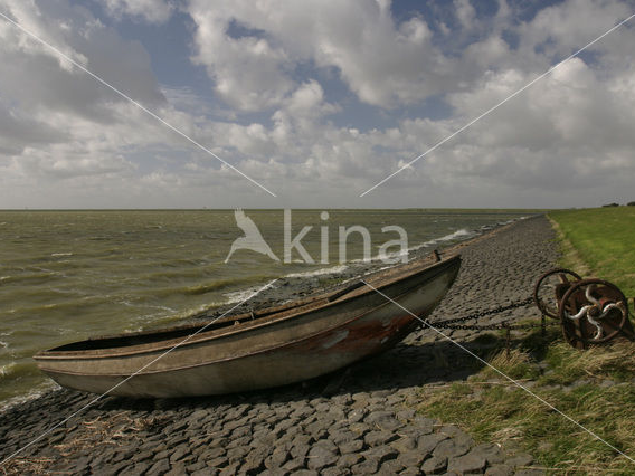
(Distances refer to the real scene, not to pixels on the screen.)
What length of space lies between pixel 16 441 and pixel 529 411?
9225 millimetres

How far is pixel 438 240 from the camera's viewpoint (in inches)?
1936

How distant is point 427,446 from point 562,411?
1.90 m

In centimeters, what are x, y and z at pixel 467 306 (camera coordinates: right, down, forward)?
(509, 234, 1323)

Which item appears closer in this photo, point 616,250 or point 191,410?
point 191,410

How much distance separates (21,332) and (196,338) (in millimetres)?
11226

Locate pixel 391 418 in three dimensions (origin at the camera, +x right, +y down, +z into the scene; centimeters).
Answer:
(113, 273, 591)

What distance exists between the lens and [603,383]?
5.84 metres

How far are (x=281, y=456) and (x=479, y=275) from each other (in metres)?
16.7

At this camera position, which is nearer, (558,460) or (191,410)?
(558,460)

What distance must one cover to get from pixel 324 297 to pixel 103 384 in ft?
16.8

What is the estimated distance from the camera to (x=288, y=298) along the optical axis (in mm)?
18689

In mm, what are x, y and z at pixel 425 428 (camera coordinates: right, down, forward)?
(1511, 2672, 5470)

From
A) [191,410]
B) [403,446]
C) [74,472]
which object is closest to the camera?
[403,446]

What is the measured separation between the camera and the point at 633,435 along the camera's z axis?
443 centimetres

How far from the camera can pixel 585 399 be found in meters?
5.38

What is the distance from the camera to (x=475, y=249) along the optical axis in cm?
3246

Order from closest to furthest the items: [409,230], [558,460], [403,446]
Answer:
[558,460] → [403,446] → [409,230]

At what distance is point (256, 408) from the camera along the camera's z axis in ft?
23.7

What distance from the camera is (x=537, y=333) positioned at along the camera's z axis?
8078 mm

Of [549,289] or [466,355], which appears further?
[549,289]

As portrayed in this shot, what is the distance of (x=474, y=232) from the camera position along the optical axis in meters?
60.0

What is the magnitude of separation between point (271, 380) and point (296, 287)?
14.2 m
